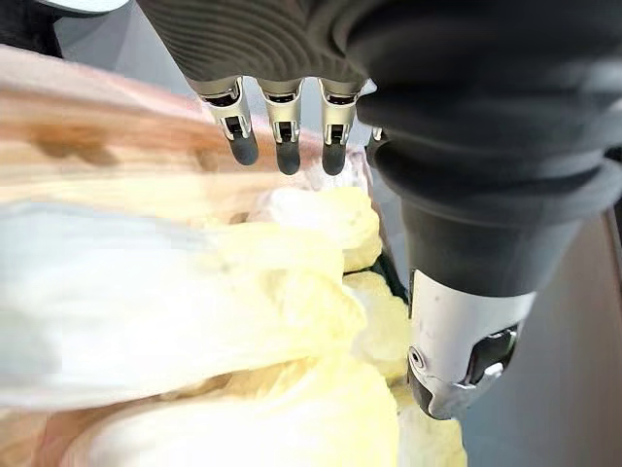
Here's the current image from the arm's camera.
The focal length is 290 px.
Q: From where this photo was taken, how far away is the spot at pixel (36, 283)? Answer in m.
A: Its depth is about 0.110 m.
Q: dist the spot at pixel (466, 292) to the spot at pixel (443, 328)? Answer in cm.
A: My estimate is 1.7 cm.
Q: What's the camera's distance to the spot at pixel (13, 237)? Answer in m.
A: About 0.108 m.
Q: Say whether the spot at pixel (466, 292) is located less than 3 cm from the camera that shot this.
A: No
